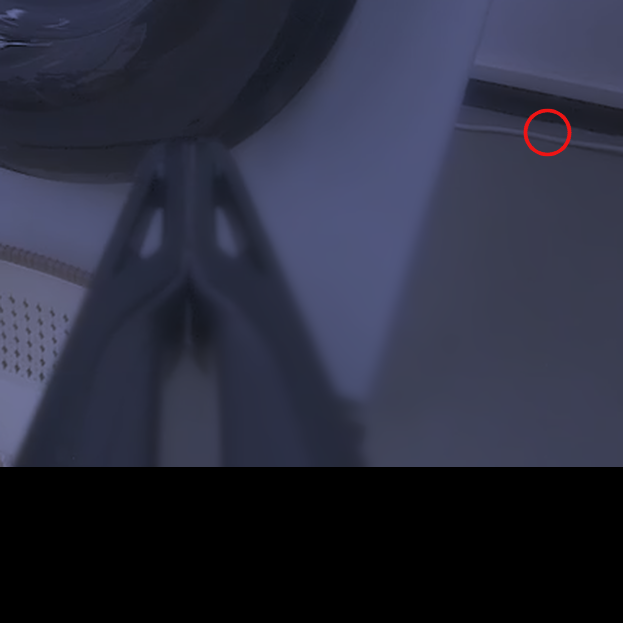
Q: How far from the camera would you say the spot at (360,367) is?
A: Around 61.9 centimeters.
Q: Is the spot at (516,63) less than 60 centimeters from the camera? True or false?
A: False.
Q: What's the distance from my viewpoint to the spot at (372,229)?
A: That's 51.1 centimeters.
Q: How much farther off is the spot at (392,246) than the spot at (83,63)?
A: The spot at (392,246) is 8.2 centimeters farther back.
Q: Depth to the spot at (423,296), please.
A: The camera is 79.2 centimeters from the spot at (423,296).
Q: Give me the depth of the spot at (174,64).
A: Roughly 40.8 centimeters from the viewpoint.
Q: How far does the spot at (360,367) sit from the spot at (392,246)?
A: 14.4 centimeters or so.
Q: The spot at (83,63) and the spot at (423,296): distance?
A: 47.2 centimeters or so.
